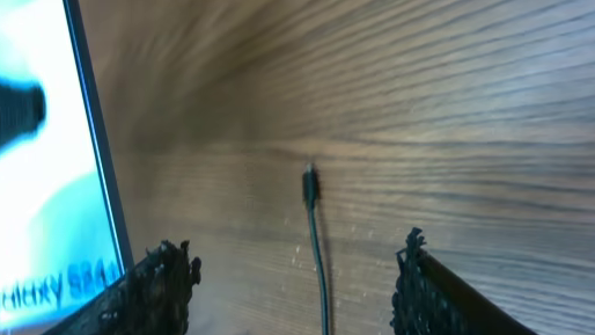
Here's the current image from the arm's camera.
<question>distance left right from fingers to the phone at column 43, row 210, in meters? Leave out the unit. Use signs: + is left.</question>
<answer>+0.107</answer>
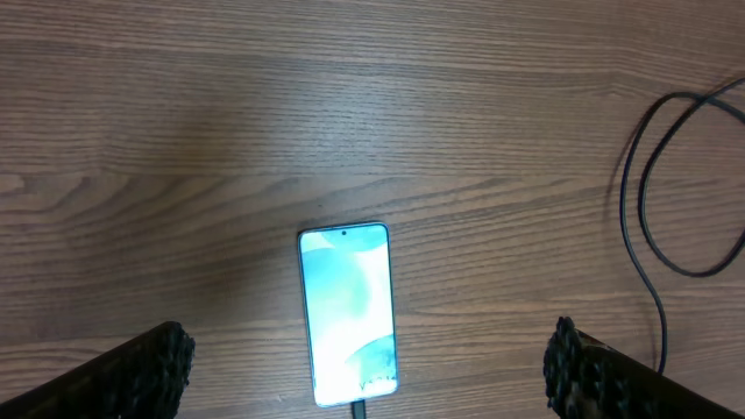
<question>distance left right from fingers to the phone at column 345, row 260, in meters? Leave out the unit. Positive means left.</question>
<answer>+0.023</answer>
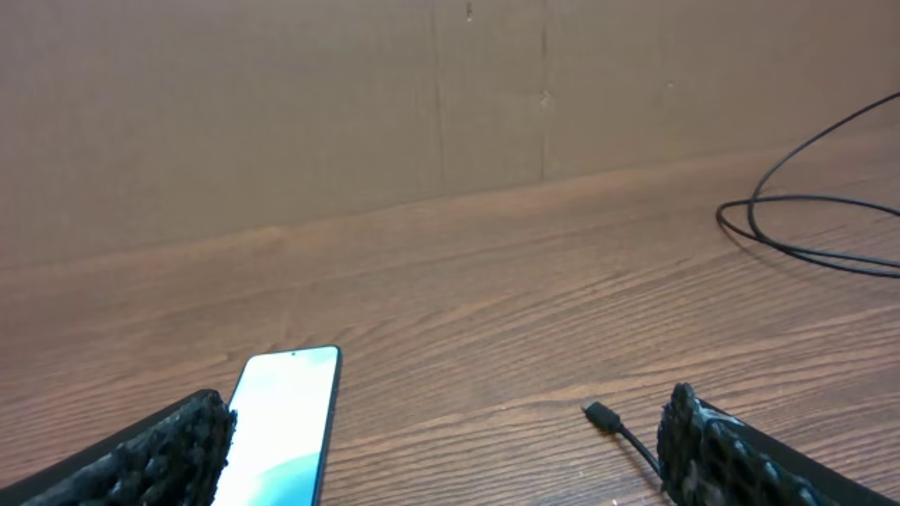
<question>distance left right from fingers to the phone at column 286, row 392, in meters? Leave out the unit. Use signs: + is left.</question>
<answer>+0.119</answer>
